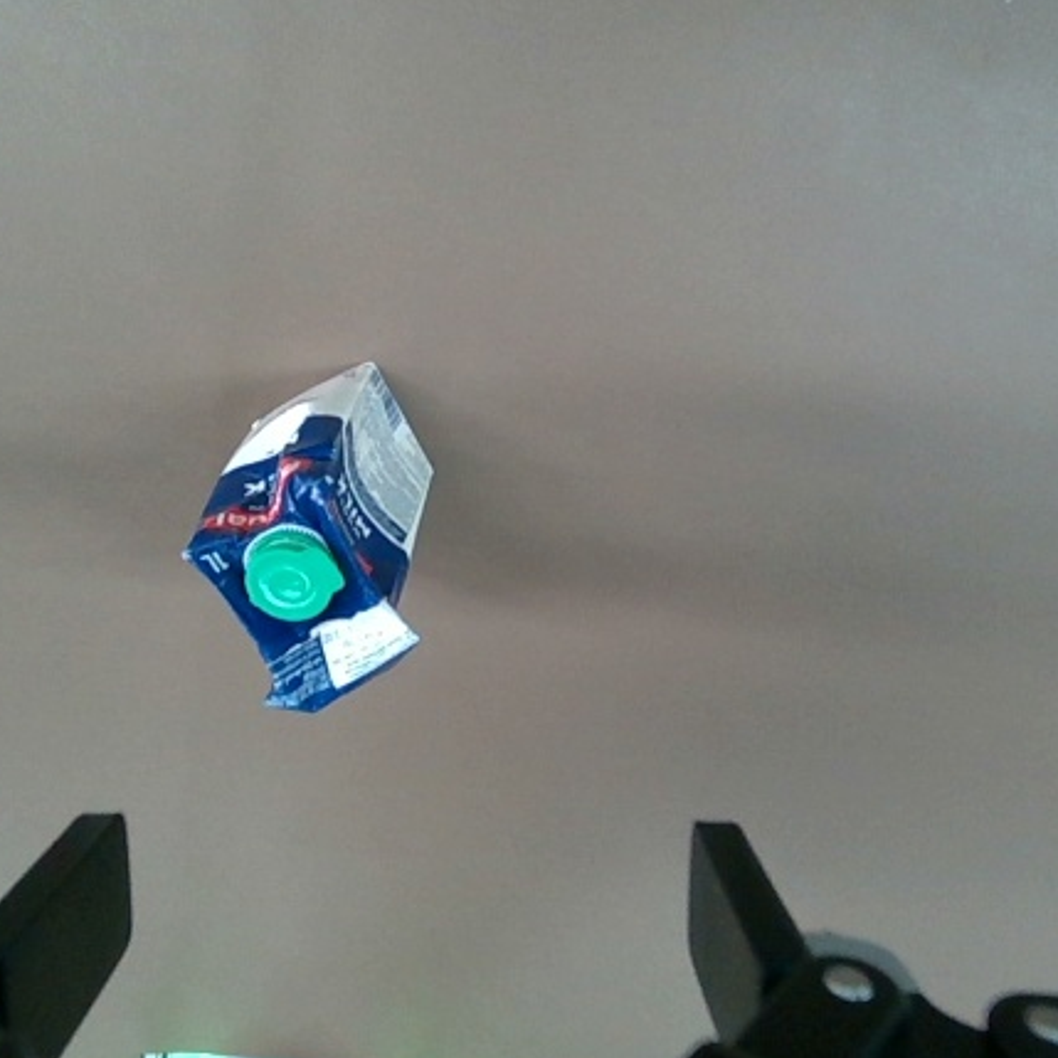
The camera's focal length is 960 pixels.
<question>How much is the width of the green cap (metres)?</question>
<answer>0.035</answer>
